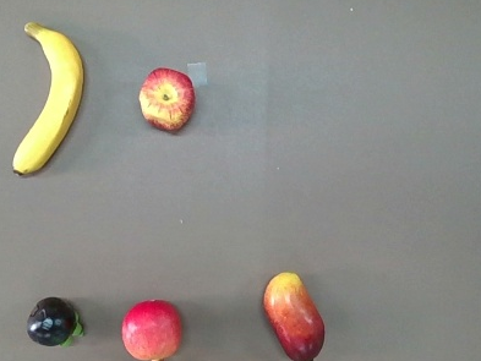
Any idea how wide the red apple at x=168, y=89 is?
Roughly 6.6cm.
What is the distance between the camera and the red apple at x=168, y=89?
Its depth is about 56.3cm.
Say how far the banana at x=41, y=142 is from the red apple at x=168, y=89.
About 17.6cm, straight-line.
